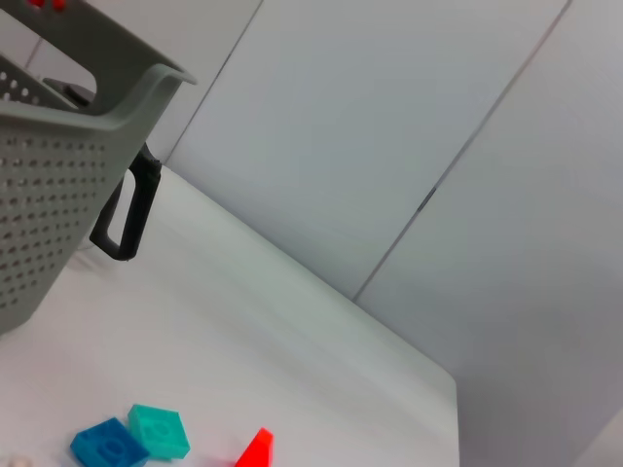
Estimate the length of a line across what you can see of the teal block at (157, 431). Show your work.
Physical size ≈ 3.2 cm
Edges: (130, 431), (184, 431)
Apparent size = 184 - 130 = 54 px
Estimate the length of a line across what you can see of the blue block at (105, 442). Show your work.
Physical size ≈ 3.6 cm
Edges: (72, 442), (138, 442)
Apparent size = 138 - 72 = 66 px
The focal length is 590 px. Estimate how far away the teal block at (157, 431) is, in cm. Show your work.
Depth = focal length · physical size / apparent size = 590 · 3.2 / 54 = 35.0 cm
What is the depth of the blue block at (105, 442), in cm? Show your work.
Depth = focal length · physical size / apparent size = 590 · 3.6 / 66 = 32.2 cm
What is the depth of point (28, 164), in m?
0.26
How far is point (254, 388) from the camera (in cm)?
49.4
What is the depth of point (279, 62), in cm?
94.1
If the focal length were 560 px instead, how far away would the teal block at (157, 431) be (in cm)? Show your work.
Depth = focal length · physical size / apparent size = 560 · 3.2 / 54 = 33.2 cm
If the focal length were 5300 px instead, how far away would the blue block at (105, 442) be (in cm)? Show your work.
Depth = focal length · physical size / apparent size = 5300 · 3.6 / 66 = 289.1 cm
